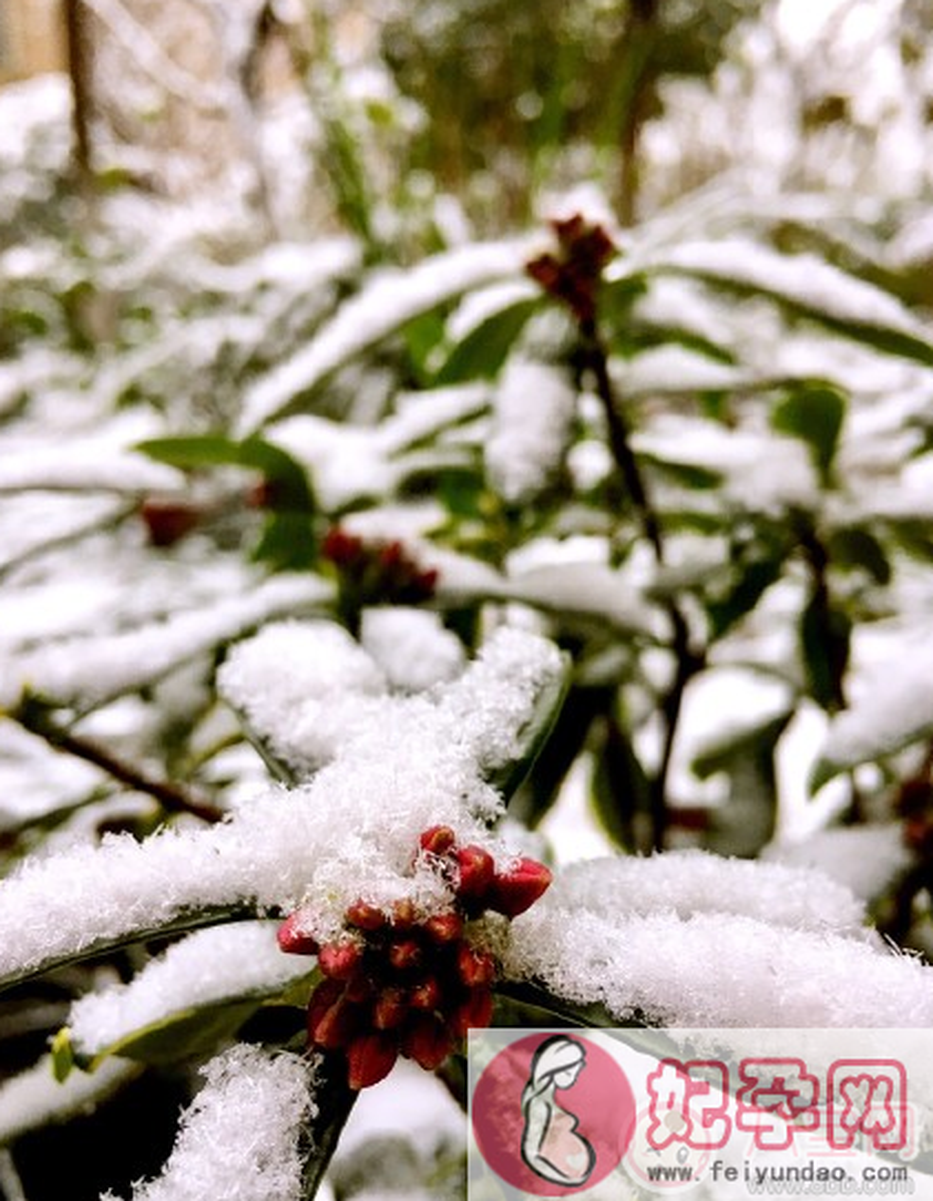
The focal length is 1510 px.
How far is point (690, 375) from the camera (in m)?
0.346
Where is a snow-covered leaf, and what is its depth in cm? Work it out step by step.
Pixel: (377, 322)
Edge pixels: (242, 417), (521, 242)
Size in the image = √((521 - 242)² + (417 - 242)²) = 329 px
True size ≈ 7.5 cm
Distance from the camera = focal length × true size / size in the image = 1510 × 7.5 / 329 = 34.4 cm
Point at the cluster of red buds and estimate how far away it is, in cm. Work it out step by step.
Pixel: (413, 965)
Edge pixels: (331, 1049), (521, 858)
Size in the image = √((521 - 331)² + (1049 - 858)²) = 269 px
True size ≈ 3.4 cm
Distance from the camera = focal length × true size / size in the image = 1510 × 3.4 / 269 = 19.1 cm
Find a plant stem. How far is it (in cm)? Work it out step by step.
Pixel: (657, 543)
Edge pixels: (595, 317), (661, 849)
Size in the image = √((661 - 595)² + (849 - 317)²) = 536 px
True size ≈ 11.7 cm
Distance from the camera = focal length × true size / size in the image = 1510 × 11.7 / 536 = 33.0 cm
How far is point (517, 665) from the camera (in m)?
0.230
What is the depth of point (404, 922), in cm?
18.7
